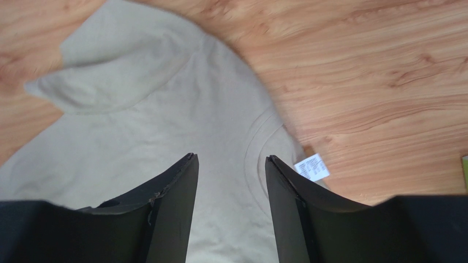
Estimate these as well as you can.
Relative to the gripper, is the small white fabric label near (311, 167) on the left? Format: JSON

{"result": false}

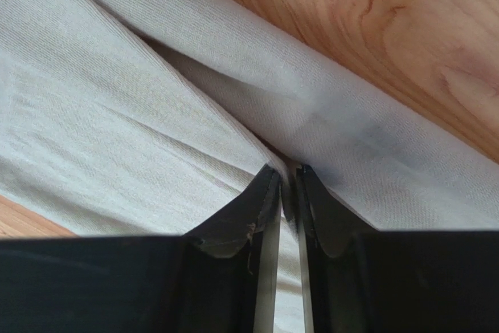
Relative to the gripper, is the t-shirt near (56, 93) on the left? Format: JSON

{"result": true}

